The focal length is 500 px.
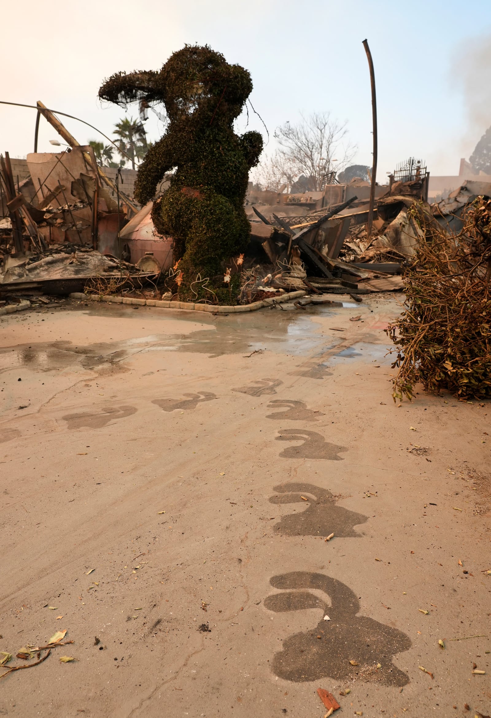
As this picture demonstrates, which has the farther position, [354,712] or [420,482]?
[420,482]

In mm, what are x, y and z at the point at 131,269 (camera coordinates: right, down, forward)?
(-2688, -2098, 11781)

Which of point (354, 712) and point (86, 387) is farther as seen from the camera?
point (86, 387)

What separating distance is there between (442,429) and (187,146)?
8226 millimetres

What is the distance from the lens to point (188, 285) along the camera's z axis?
34.5ft

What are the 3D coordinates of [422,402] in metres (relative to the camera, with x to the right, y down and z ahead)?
(1.63, 0.40, 4.59)

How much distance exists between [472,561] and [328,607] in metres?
0.79

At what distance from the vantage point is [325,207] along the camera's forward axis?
27672 mm

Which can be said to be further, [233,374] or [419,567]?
[233,374]

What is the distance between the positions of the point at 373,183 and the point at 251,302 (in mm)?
11021

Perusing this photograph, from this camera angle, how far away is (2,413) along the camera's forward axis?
14.0 feet

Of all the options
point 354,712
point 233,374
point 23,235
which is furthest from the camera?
point 23,235

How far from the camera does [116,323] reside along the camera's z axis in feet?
27.2

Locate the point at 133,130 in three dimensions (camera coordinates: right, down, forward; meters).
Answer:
(-2.54, -5.20, 11.38)

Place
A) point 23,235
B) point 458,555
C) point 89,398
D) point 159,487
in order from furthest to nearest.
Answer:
point 23,235 → point 89,398 → point 159,487 → point 458,555

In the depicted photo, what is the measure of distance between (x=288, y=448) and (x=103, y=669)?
206cm

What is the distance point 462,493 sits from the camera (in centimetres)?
300

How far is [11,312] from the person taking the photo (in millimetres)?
9023

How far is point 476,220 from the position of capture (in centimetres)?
446

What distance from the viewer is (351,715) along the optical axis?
1.64m

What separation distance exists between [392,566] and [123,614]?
4.01 feet

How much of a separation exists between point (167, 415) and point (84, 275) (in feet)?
24.7

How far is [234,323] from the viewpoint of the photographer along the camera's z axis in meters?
8.68
